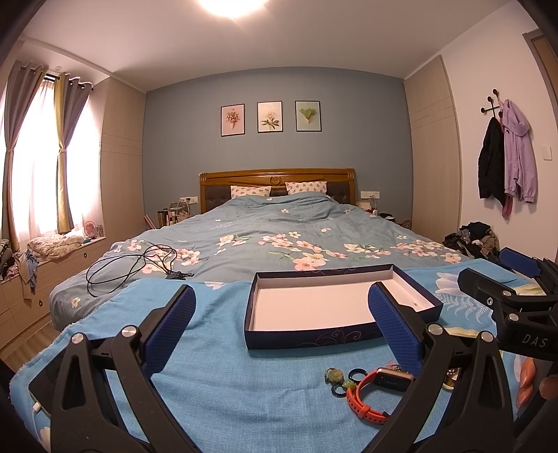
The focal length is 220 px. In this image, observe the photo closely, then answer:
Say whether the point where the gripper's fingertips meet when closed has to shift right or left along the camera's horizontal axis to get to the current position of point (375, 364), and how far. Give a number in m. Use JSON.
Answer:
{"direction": "right", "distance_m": 0.113}

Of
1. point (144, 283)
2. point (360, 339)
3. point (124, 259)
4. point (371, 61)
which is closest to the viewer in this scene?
point (360, 339)

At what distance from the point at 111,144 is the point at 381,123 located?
129.53 inches

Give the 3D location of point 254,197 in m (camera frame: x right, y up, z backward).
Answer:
(-0.281, 0.284, -2.187)

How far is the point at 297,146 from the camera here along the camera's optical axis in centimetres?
237.6

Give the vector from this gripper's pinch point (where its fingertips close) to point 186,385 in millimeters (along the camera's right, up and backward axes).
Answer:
(-104, -141, -38)

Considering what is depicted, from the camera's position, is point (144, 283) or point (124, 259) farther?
point (124, 259)

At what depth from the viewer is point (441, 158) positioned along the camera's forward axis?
1751 millimetres

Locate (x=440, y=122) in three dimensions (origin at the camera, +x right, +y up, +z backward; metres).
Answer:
(1.707, 1.090, -1.627)

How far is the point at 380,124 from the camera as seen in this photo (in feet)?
7.480

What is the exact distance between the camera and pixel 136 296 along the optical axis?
0.341 m

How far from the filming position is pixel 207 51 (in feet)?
5.401

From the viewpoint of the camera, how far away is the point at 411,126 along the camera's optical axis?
87.82 inches

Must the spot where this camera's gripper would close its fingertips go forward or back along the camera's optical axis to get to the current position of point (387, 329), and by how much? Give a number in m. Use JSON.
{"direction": "back", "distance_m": 0.052}

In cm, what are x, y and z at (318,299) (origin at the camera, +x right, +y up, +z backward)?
(6.6, -13.5, -36.5)

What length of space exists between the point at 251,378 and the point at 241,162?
2450 millimetres

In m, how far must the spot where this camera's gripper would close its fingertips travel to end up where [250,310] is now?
0.201

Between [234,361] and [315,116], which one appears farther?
[315,116]

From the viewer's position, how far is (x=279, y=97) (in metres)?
2.264

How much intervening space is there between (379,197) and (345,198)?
1.619 feet

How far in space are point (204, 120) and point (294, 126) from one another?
3.694 ft

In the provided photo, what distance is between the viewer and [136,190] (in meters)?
2.351

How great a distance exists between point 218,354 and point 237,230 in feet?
2.895

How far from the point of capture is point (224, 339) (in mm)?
257

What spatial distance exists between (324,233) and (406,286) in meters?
0.870

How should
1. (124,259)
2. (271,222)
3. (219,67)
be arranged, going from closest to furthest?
(124,259) < (271,222) < (219,67)
